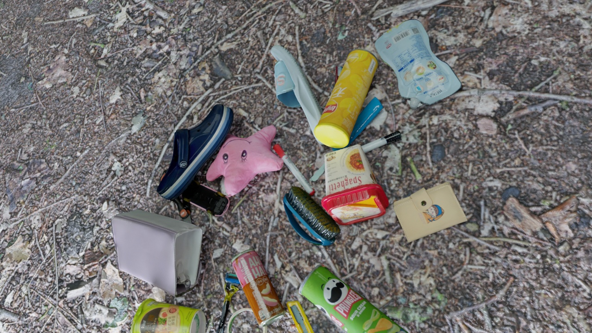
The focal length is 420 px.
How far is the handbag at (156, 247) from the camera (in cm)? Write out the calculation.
Edges: (113, 238), (202, 238)
True size parallel to the image plane ≈ 19.6 cm
Apparent size = 202 - 113 = 89 px
Distance = focal length × true size / apparent size = 420 × 19.6 / 89 = 92.5 cm
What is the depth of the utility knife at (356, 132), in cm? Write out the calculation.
Edges: (379, 100), (310, 181)
True size parallel to the image plane ≈ 22.4 cm
Apparent size = √((379 - 310)² + (181 - 100)²) = 106 px
Distance = focal length × true size / apparent size = 420 × 22.4 / 106 = 88.8 cm
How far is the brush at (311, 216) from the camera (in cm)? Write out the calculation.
Edges: (284, 195), (332, 243)
True size parallel to the image plane ≈ 13.9 cm
Apparent size = √((332 - 284)² + (243 - 195)²) = 68 px
Distance = focal length × true size / apparent size = 420 × 13.9 / 68 = 85.9 cm
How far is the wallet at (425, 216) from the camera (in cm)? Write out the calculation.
Edges: (399, 222), (458, 200)
True size parallel to the image plane ≈ 11.9 cm
Apparent size = √((458 - 399)² + (222 - 200)²) = 63 px
Distance = focal length × true size / apparent size = 420 × 11.9 / 63 = 79.3 cm
